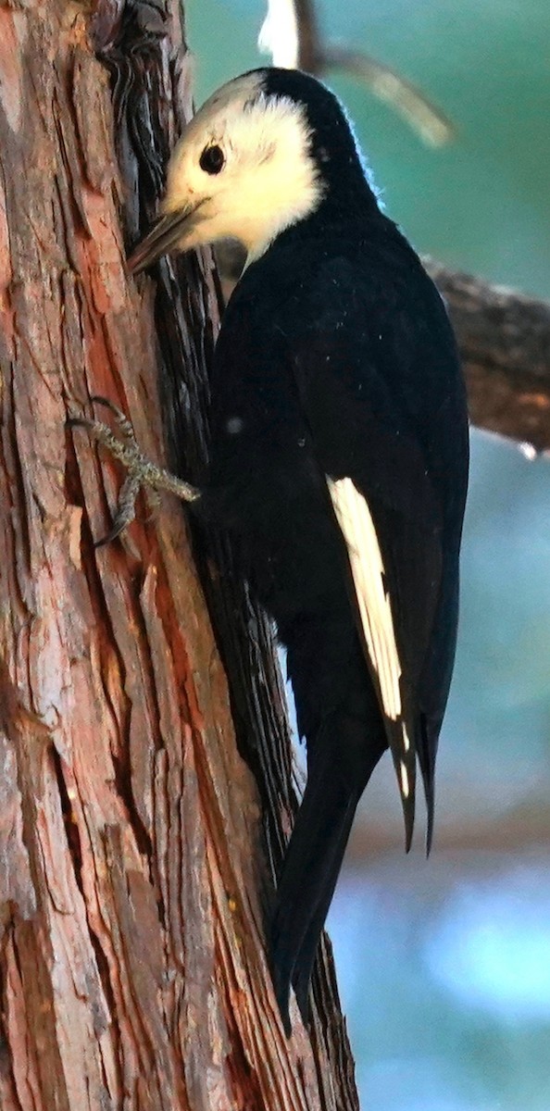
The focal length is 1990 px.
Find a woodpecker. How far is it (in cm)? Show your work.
Pixel: (329, 455)
Edge pixels: (282, 74), (289, 1028)
Apparent size = sqrt((289 - 282)^2 + (1028 - 74)^2) = 954 px
True size ≈ 20.0 cm
Distance from the camera = focal length * true size / apparent size = 1990 * 20.0 / 954 = 41.7 cm
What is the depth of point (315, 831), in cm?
39.1
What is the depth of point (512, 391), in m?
0.57
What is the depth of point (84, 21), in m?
0.41
